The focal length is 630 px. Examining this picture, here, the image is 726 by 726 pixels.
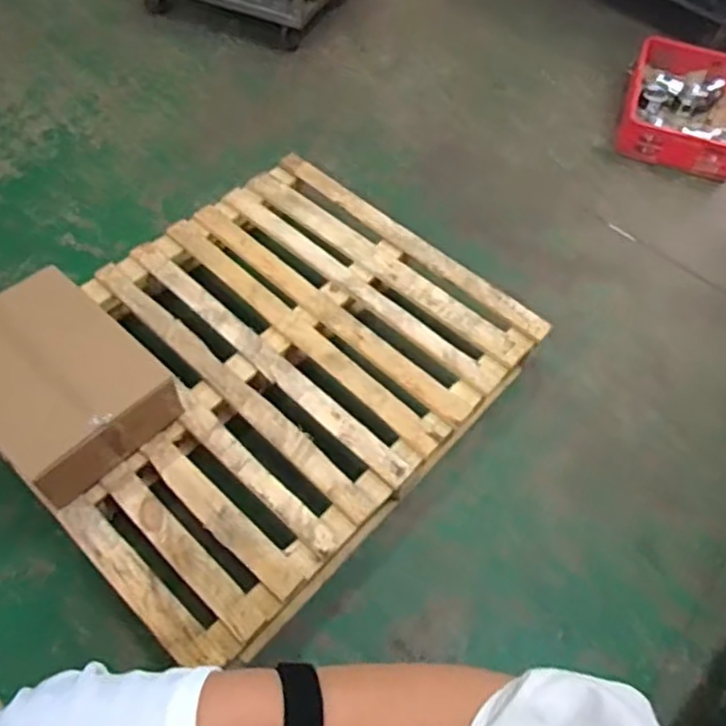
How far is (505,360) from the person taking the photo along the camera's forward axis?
157.6 cm

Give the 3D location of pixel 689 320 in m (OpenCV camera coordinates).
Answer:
(0.924, -0.120, 1.790)

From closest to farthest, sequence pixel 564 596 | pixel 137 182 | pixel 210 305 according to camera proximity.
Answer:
pixel 564 596
pixel 210 305
pixel 137 182

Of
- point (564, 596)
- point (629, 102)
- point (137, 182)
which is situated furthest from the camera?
point (629, 102)

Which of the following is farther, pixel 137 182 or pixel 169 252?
pixel 137 182

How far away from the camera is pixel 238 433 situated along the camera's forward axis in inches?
62.80

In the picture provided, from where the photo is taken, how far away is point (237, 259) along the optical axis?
173.0 centimetres

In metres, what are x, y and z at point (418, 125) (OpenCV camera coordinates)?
(0.195, -0.842, 2.238)

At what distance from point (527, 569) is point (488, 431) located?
1.153 feet

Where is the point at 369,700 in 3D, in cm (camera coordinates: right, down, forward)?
(0.4, 17.7, 33.1)

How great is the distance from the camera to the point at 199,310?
64.63 inches

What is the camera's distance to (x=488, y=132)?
2.244 metres

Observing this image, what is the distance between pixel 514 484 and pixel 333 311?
627 mm

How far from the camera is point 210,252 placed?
175.3cm

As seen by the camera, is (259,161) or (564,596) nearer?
(564,596)

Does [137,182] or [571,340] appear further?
[137,182]

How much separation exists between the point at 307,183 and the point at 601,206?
0.967 metres

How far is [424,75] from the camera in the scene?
2.409 meters

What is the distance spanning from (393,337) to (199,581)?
0.772m

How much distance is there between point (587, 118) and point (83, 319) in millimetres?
1890

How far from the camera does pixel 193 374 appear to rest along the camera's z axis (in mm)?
1561

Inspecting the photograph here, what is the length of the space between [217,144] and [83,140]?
1.451 ft

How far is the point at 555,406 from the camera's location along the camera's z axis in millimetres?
1655
